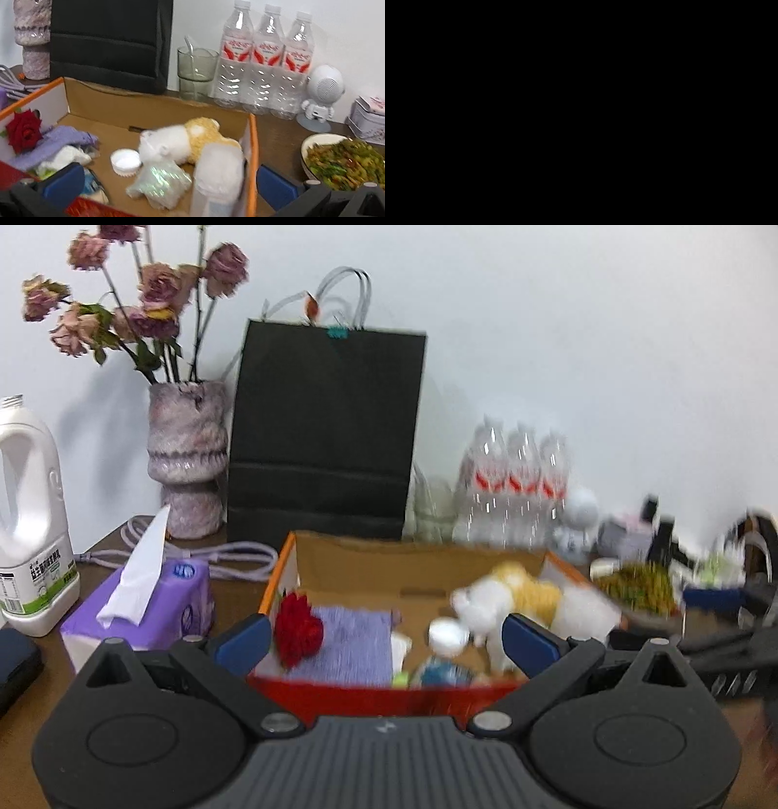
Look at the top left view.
(1) Measured side to side, is the white cap at pixel (125,161) larger than 0.71in?
Solution: yes
(2) how far away is the shiny plastic packet at pixel (159,181) from the camera in this shot
No need to be exact.
Solution: 11in
(3) What distance separates the white pack at pixel (219,184) from the camera? No need to be exact.
Solution: 9in
(4) What is the distance between the camera and the purple cloth at pixel (57,142)? No need to be exact.
Solution: 13in
